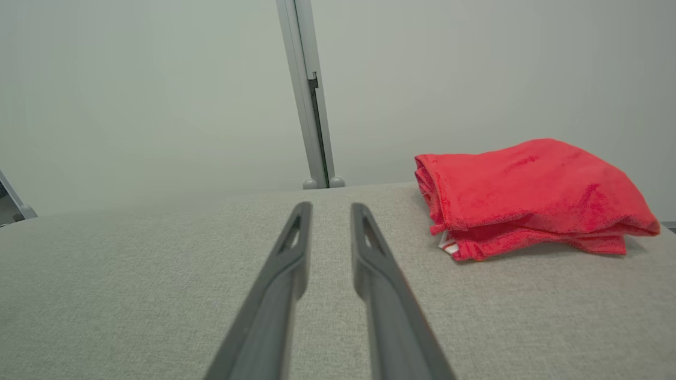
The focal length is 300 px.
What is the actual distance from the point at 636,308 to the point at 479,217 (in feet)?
0.446

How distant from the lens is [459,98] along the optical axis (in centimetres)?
64.5

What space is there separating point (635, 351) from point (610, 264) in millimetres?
93

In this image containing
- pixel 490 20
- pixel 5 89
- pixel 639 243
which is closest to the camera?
pixel 639 243

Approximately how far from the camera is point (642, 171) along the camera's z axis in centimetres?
67.8

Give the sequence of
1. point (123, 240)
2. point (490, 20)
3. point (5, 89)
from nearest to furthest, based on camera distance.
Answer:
point (123, 240), point (490, 20), point (5, 89)

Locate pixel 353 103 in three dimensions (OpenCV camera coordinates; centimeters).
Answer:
(3.5, -19.9, 67.4)

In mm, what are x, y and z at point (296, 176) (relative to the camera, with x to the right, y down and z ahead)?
(-110, -38, 779)

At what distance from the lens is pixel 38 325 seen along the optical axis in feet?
0.883

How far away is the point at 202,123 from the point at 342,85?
363 mm

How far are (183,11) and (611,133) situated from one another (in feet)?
3.199

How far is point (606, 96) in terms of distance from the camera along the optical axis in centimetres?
61.0

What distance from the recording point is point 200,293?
0.933ft

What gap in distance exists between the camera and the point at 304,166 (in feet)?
2.505

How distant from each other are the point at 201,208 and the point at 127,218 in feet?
0.415

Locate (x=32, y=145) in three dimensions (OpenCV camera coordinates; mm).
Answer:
(-892, -129, 811)

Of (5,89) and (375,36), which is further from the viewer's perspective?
(5,89)

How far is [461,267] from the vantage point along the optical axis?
0.277 metres

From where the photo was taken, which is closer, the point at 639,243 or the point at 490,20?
the point at 639,243

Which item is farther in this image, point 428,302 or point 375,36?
point 375,36

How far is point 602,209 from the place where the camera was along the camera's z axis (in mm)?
262

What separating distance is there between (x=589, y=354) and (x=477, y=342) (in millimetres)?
75

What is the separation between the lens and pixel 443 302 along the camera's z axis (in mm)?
246
